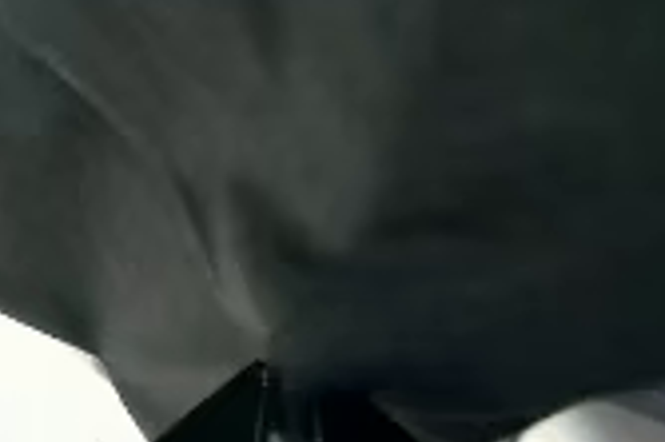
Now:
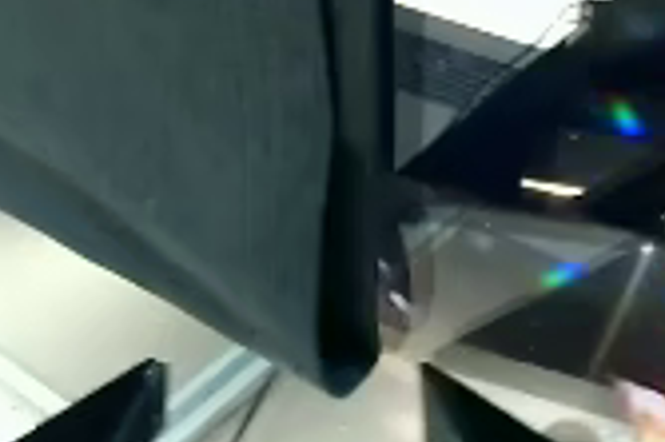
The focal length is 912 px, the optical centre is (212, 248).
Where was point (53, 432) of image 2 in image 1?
on the gripper
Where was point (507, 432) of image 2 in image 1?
on the gripper
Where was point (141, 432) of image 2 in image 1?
on the gripper
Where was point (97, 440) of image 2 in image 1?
on the gripper
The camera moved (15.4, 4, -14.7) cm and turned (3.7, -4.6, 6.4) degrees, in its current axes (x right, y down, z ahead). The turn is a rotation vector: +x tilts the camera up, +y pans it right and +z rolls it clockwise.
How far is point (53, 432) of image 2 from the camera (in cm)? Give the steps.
In image 1: it moves with the camera, so can't triangulate
Depth ≈ 13.2 cm
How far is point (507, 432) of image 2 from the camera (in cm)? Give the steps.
In image 1: it moves with the camera, so can't triangulate
Depth ≈ 13.2 cm
